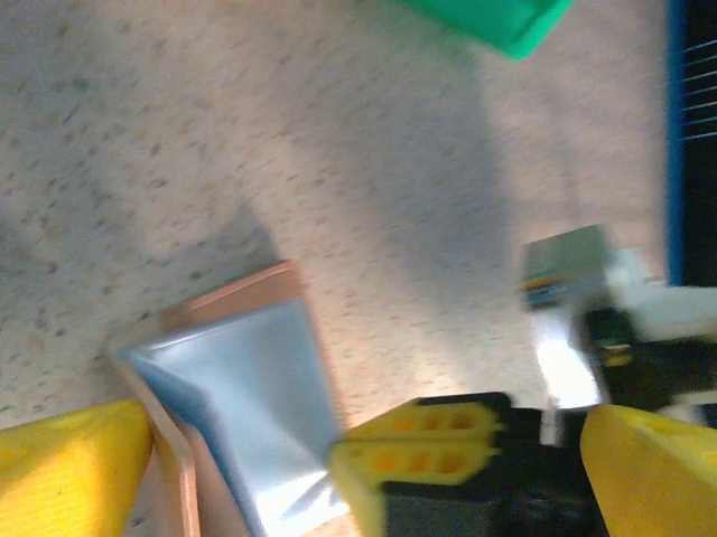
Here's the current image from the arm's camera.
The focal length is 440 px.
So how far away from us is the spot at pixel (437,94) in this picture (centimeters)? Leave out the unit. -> 25.3
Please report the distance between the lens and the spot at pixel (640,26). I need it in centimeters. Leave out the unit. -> 44.4
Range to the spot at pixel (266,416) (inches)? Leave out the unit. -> 6.5
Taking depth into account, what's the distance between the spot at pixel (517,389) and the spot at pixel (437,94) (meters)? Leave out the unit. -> 0.208
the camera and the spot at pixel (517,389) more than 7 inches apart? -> Yes.
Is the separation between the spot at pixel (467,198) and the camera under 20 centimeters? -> No.
